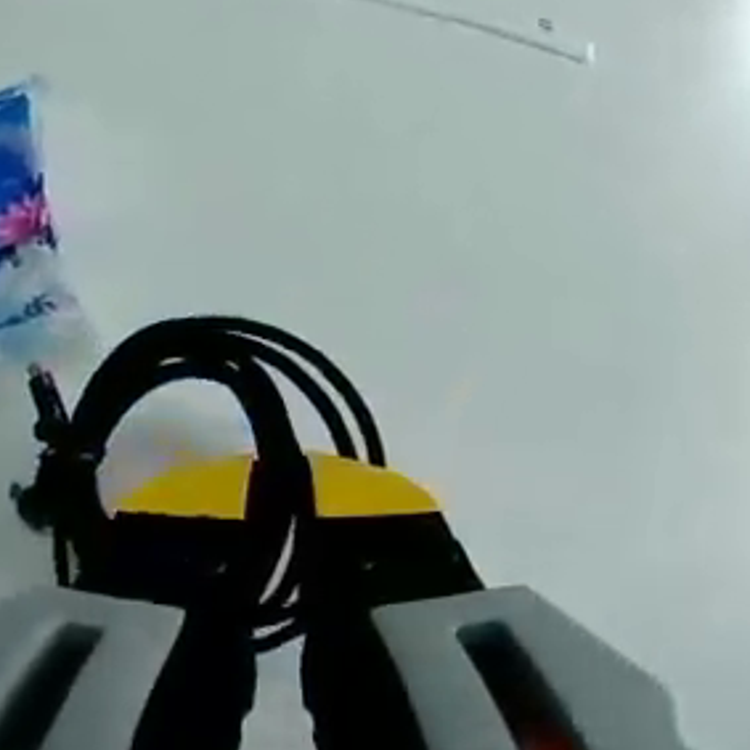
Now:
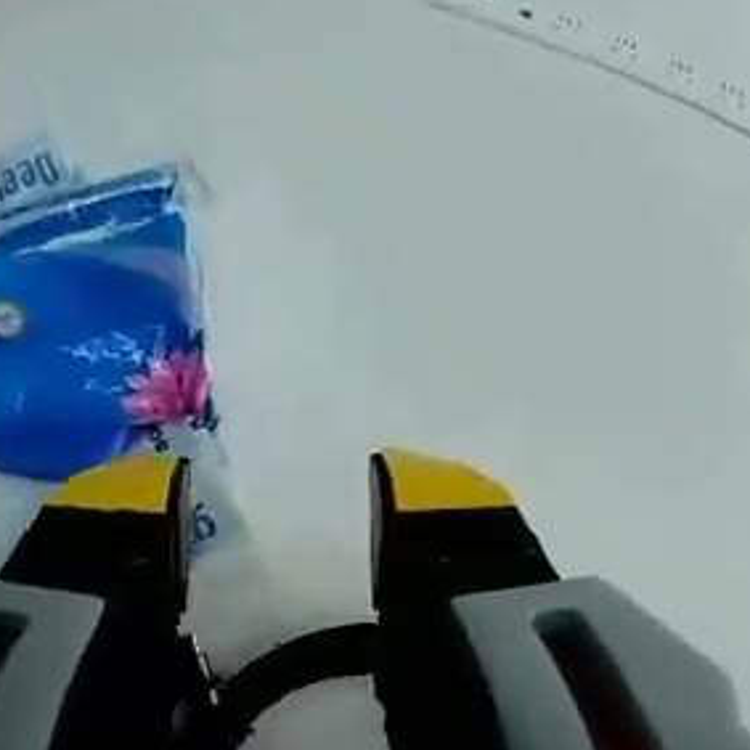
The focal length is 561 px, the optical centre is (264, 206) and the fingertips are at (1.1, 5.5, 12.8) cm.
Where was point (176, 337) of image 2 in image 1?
[25, 185]
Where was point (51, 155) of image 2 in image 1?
out of view
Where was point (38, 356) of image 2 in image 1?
out of view
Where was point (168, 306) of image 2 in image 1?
[19, 164]
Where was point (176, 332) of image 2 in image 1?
[25, 182]
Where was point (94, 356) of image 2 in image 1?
out of view
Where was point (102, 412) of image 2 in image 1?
out of view
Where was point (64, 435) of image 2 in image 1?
out of view
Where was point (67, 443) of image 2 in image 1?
out of view
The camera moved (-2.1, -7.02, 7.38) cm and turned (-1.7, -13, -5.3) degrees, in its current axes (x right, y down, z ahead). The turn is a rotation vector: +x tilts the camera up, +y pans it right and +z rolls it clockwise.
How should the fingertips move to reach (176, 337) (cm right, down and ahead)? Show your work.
Match in image 1: (25, 185)
Lens distortion: significant, but it mostly cancels in the depth
Corrected for the turn = (25, 185) rotated by (1.7, 13, 5.3) degrees = (167, 155)
Parallax in y = 155 - 337 = -182 px
Pixels from centre = 155 - 206 = -51 px
Depth = (focal length * move down - pixels from centre * move ahead) / parallax = (561 * (-7.02) - (-51) * 7.38) / (-182) = (-3938.22 - (-376.38)) / (-182) = -3561.84 / (-182) = 19.6 cm
Right of the camera ~ -3.2 cm
Down from the camera ~ 4.7 cm
From the fingertips = (right, down, depth) - fingertips = (-3.2, 4.7, 19.6) - (1.1, 5.5, 12.8) = (-4.3, -0.8, 6.8) cm
Would closing now pinch that exact spot? no
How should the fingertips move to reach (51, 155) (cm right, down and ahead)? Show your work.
Match in image 1: out of view, so can't triangulate
Estimated depth ~ 25.3 cm
Right of the camera ~ -10.2 cm
Down from the camera ~ -2.5 cm
From the fingertips = (right, down, depth) - fingertips = (-10.2, -2.5, 25.3) - (1.1, 5.5, 12.8) = (-11.3, -8.0, 12.5) cm
Would closing now pinch that exact spot? no
